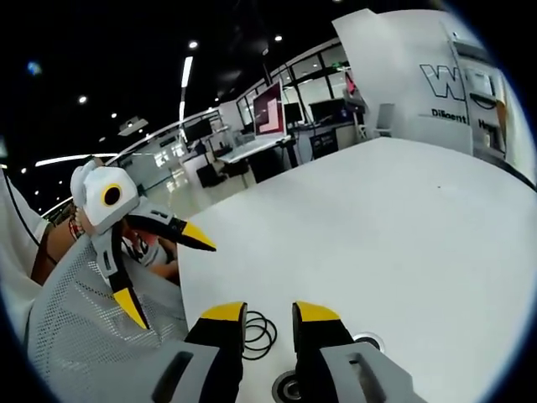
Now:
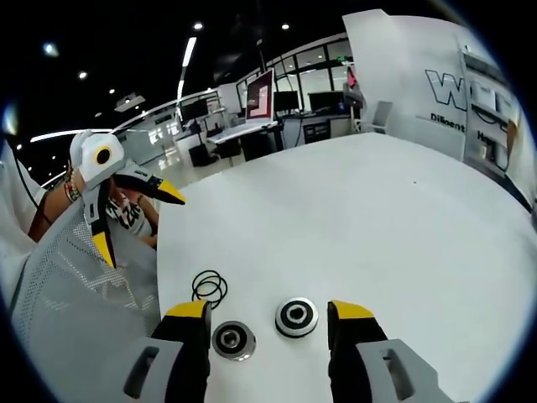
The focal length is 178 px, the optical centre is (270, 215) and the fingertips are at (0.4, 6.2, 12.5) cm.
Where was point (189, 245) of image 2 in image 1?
[215, 279]
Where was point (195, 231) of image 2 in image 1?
[223, 263]
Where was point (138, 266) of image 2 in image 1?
[158, 302]
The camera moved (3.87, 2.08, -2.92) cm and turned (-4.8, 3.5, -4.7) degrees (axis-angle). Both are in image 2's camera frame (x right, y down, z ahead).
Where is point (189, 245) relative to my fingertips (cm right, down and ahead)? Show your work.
Match in image 1: (215, 279)
Lens distortion: too large to triangulate
Depth ~ 28.9 cm
Right of the camera ~ -14.4 cm
Down from the camera ~ 5.3 cm
From the fingertips = (right, down, depth) - fingertips = (-14.4, 5.3, 28.9) - (0.4, 6.2, 12.5) = (-14.8, -0.9, 16.4) cm
Between the fingers? no
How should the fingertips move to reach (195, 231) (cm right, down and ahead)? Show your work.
Match in image 1: (223, 263)
Lens distortion: too large to triangulate
Depth ~ 32.2 cm
Right of the camera ~ -14.4 cm
Down from the camera ~ 3.0 cm
From the fingertips = (right, down, depth) - fingertips = (-14.4, 3.0, 32.2) - (0.4, 6.2, 12.5) = (-14.8, -3.2, 19.7) cm
Between the fingers? no
